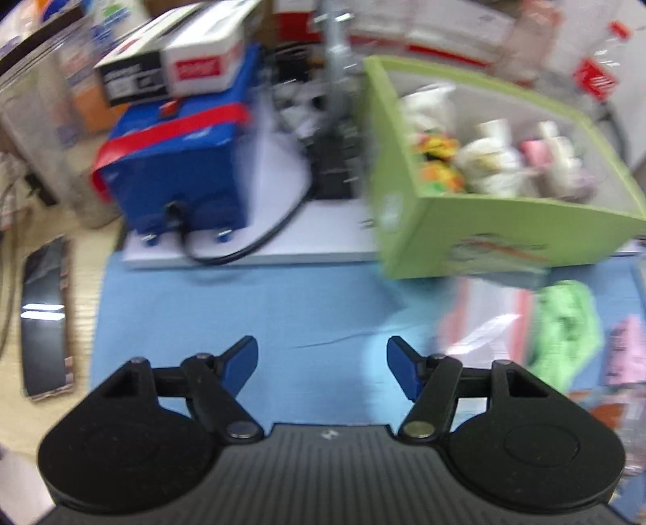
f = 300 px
Estimate the distance that separates the spot at pixel <583, 183> and the spot at pixel <277, 177>. Answer in millimeters. Number only.
320
Guess how far the spot at pixel <583, 183> is from the lens. Answer in millimeters. Number only.
232
Depth reading at the spot at pixel <558, 81>? Answer in millimeters. Number only.
280
What's the depth of the spot at pixel <134, 252> in this frame? Answer in millimeters. Number only.
198
What's the camera depth reading for the spot at pixel <277, 177>? Answer in millimeters. Number only.
240
Give an estimate of the distance between the spot at pixel <566, 185> and the spot at pixel <558, 81>. Answer in millimeters. Number only.
226
Can you tell how much farther the camera is from the spot at pixel <566, 185> than from the spot at pixel <506, 223>? Answer in millimeters. Number only.
68
Tell me how far it is between the spot at pixel <134, 252> and the spot at pixel <139, 94>. Answer in millimeters. Number only.
121
